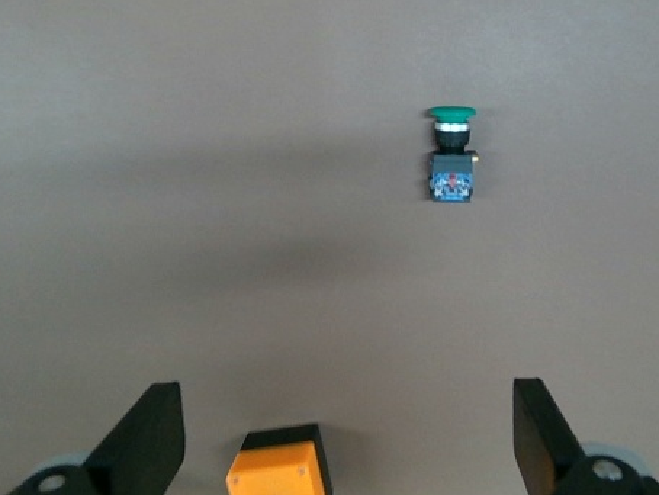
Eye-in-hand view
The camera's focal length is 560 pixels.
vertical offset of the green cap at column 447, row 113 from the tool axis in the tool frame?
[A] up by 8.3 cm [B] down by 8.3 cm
A
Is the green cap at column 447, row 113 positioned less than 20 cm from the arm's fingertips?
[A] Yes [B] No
B
